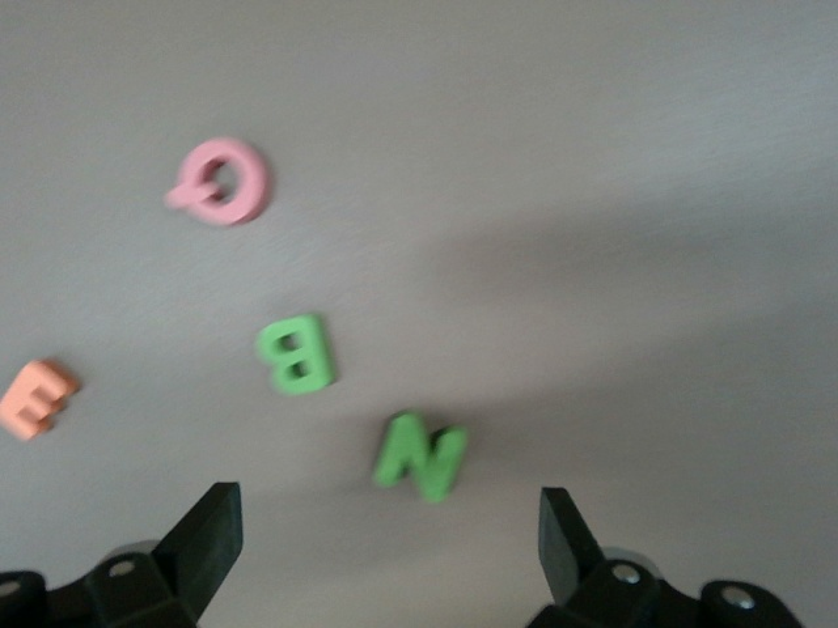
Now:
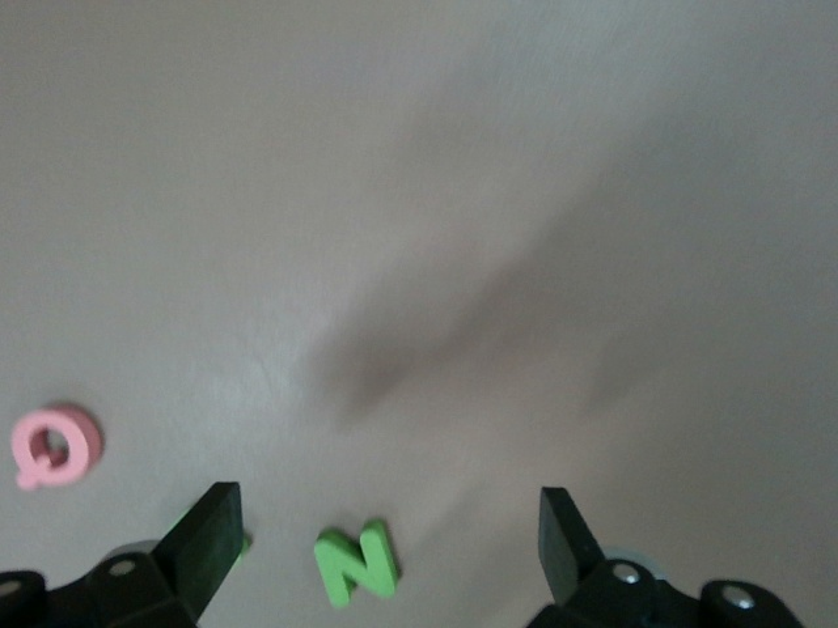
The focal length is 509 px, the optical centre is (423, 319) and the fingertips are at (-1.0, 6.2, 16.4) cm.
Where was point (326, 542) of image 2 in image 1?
[409, 419]
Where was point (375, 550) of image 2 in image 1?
[451, 453]
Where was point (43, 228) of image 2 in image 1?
out of view
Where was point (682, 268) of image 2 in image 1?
out of view
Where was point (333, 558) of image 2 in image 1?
[409, 439]
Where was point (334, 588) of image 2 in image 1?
[388, 464]
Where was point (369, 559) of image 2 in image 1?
[439, 459]
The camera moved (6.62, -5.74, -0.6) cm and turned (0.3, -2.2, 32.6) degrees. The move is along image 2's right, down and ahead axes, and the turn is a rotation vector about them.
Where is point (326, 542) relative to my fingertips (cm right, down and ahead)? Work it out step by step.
In image 1: (409, 419)
Lens distortion: small
Without the rotation = (409, 419) rotated by (-0.3, 2.2, -32.6) degrees = (484, 408)
Disparity in x = 484 - 326 = 158 px
Pixels from centre = 484 - 423 = 61 px
Depth = (focal length · move right - pixels from centre · move ahead) / disparity = (509 · 6.62 - 61 · (-0.6)) / 158 = (3369.58 - (-36.6)) / 158 = 3406.18 / 158 = 21.6 cm
Right of the camera = (x - centre x) · depth / focal length = (326 - 423) · 21.6 / 509 = -4.1 cm
Down from the camera = (y - centre y) · depth / focal length = (542 - 319) · 21.6 / 509 = 9.5 cm
From the fingertips = (right, down, depth) - fingertips = (-4.1, 9.5, 21.6) - (-1.0, 6.2, 16.4) = (-3.1, 3.3, 5.2) cm
Between the fingers? no
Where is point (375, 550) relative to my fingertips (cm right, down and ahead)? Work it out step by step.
In image 1: (451, 453)
Lens distortion: small
Without the rotation = (451, 453) rotated by (-0.3, 2.2, -32.6) degrees = (539, 415)
Disparity in x = 539 - 375 = 164 px
Pixels from centre = 539 - 423 = 116 px
Depth = (focal length · move right - pixels from centre · move ahead) / disparity = (509 · 6.62 - 116 · (-0.6)) / 164 = (3369.58 - (-69.6)) / 164 = 3439.18 / 164 = 21.0 cm
Right of the camera = (x - centre x) · depth / focal length = (375 - 423) · 21.0 / 509 = -2.0 cm
Down from the camera = (y - centre y) · depth / focal length = (550 - 319) · 21.0 / 509 = 9.5 cm
From the fingertips = (right, down, depth) - fingertips = (-2.0, 9.5, 21.0) - (-1.0, 6.2, 16.4) = (-1.0, 3.3, 4.6) cm
Between the fingers? no
